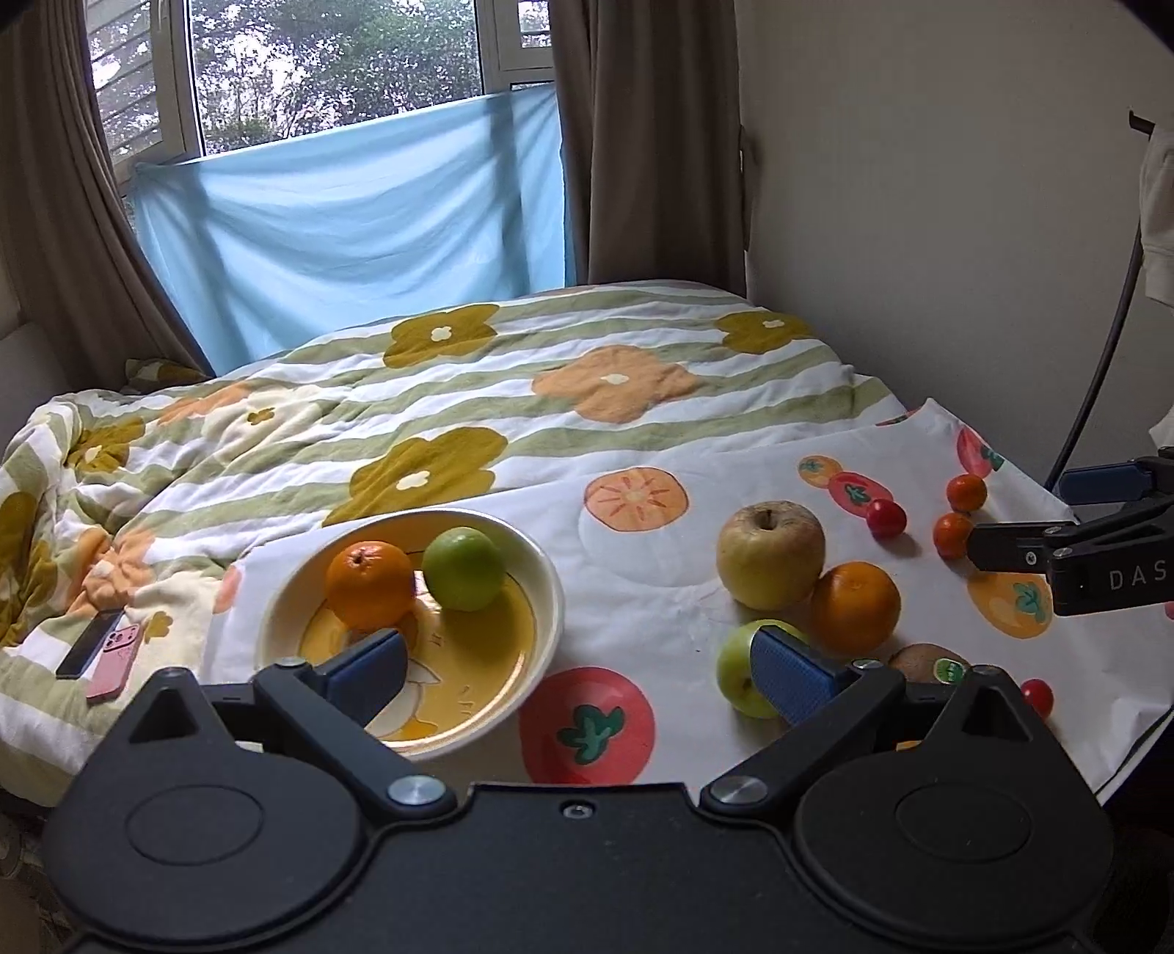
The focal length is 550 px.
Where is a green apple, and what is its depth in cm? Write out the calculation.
Pixel: (462, 564)
Edges: (433, 540), (492, 600)
Size in the image = √((492 − 433)² + (600 − 540)²) = 84 px
Physical size ≈ 5.3 cm
Distance from the camera = focal length × physical size / size in the image = 550 × 5.3 / 84 = 34.7 cm
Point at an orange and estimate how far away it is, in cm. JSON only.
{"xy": [853, 597], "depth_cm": 29.5}
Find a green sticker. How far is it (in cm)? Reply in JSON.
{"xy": [947, 667], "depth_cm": 25.0}
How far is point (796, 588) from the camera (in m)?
0.31
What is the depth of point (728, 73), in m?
1.12
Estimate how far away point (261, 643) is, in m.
0.30
